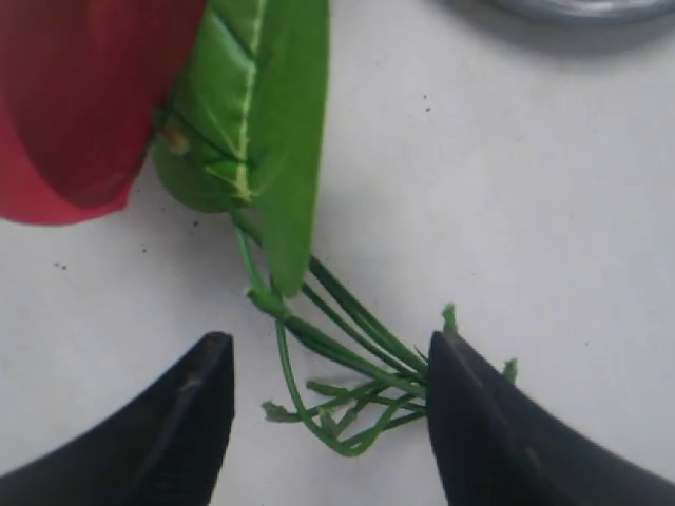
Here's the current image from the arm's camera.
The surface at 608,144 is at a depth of 25.2 centimetres.
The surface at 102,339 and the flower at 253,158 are 12.7 centimetres apart.
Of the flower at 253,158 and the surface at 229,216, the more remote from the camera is the surface at 229,216.
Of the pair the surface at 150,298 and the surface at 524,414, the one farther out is the surface at 150,298.
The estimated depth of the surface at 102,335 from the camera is 20.1 centimetres.
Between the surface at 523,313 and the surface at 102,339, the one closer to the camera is the surface at 102,339.
